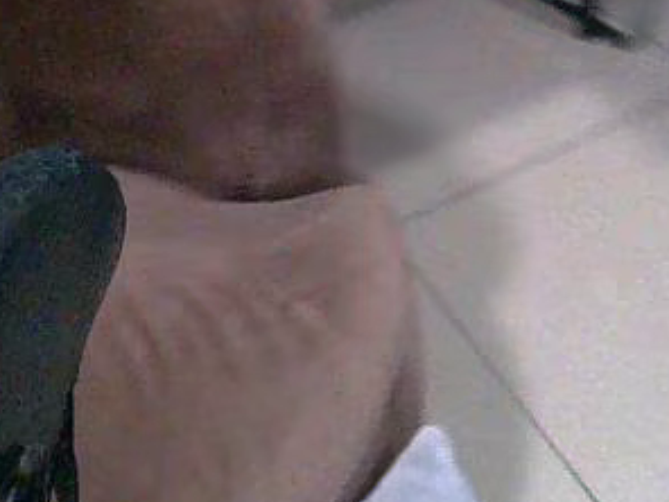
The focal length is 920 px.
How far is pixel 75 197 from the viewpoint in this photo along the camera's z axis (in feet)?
0.28

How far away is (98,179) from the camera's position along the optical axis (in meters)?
0.09

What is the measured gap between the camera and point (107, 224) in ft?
0.32

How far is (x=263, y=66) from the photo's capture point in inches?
26.25

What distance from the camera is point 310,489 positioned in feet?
1.90

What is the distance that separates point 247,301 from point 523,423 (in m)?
0.46

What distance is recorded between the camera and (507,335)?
3.593 feet

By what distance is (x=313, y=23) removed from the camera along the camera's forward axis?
656 millimetres

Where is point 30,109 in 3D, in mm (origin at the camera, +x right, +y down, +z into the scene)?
(-269, -125, 806)

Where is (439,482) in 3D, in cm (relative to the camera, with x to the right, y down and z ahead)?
(6.5, 14.2, 59.4)

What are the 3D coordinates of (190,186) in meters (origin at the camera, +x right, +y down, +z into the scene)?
(-0.120, -0.055, 0.774)

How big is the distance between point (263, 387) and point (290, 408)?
2.2cm

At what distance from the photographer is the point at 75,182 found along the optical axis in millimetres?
87

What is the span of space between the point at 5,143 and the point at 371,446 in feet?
1.47

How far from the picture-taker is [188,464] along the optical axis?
57.0cm

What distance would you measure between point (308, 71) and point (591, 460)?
1.752 ft
